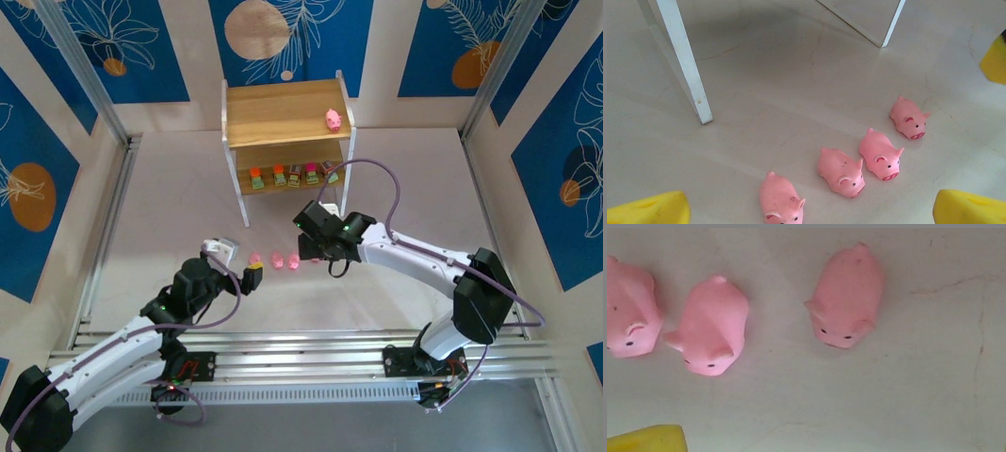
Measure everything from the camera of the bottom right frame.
How far forward of the tool tip is the end pig at <844, 298>, along the tool axis? Use meters. Answer: about 0.093 m
